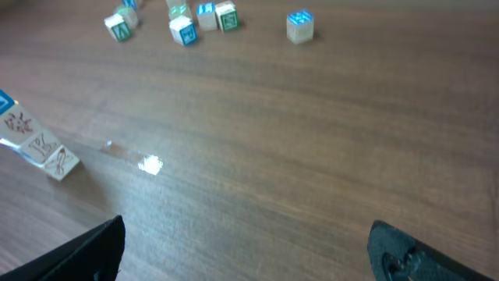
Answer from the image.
Input: does the gripper need to shift left to line up with the ball-printed cube at (300, 19)
Answer in JSON.
Output: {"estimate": false}
Input: Q: Based on the wrist camera image, which vertical direction must the end effector shift to point directly at the ball-printed cube at (300, 19)? Answer in JSON.
Output: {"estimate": "up"}
Input: Tell me whether the jaws would still fall short of the ball-printed cube at (300, 19) once pushed 27 inches along their axis. Answer in JSON.
Output: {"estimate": false}
